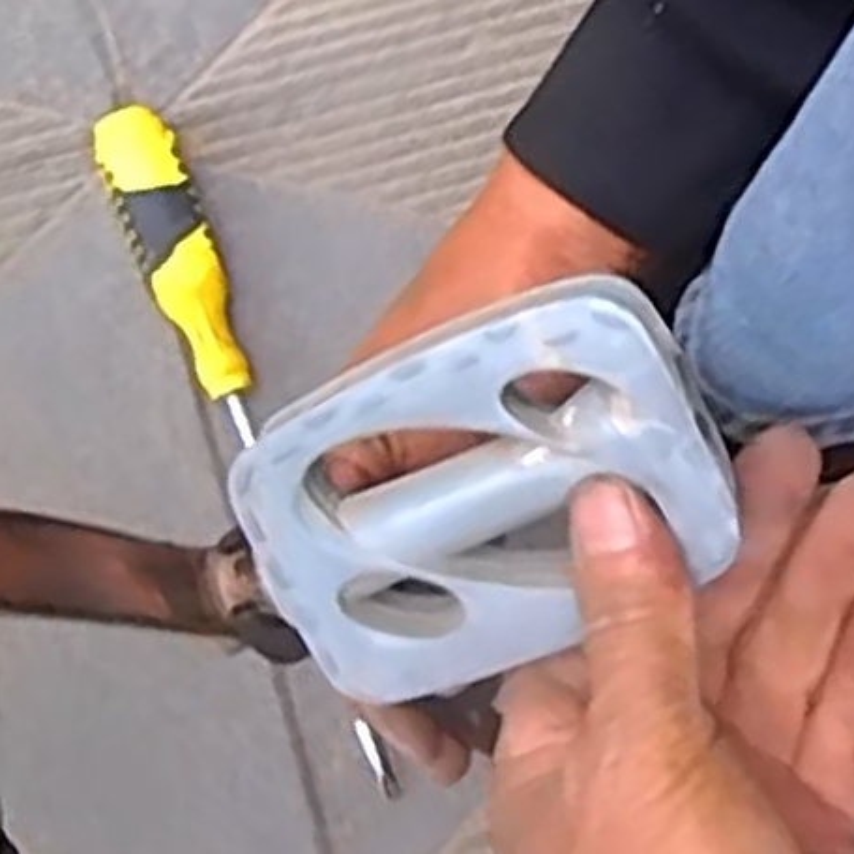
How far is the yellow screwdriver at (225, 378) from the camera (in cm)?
49.4
